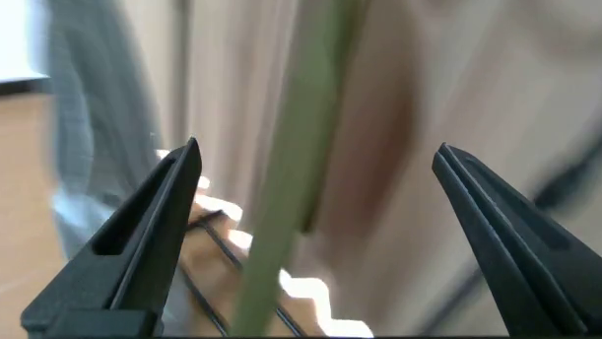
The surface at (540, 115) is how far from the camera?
Roughly 44.1 centimeters.
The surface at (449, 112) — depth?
About 52.4 centimeters from the camera.
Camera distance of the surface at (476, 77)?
Somewhere near 47.9 centimeters.
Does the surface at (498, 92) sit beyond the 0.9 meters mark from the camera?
no
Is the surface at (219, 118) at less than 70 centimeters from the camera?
no
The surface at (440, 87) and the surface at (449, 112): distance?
Best guess: 4.5 centimeters.
